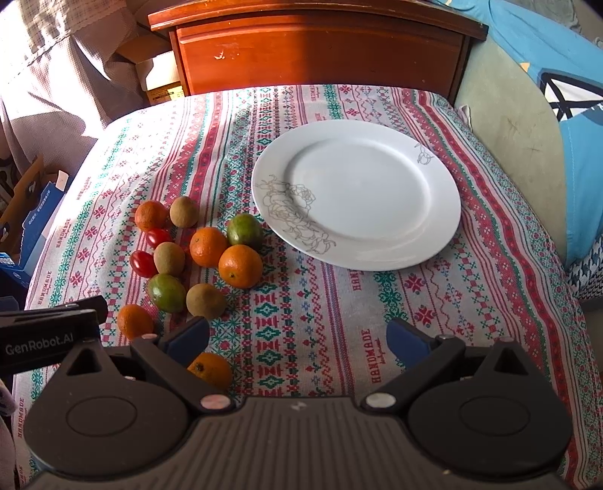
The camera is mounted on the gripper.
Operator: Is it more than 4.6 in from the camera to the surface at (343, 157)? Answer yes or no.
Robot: yes
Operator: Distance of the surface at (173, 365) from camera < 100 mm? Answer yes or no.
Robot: yes
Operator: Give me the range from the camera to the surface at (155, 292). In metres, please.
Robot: Somewhere near 0.188 m.
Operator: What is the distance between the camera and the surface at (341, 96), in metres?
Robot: It's roughly 0.363 m from the lens.
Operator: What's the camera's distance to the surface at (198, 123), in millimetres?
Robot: 339 mm or so.
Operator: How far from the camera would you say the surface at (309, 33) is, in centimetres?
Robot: I'd estimate 30.1 cm.
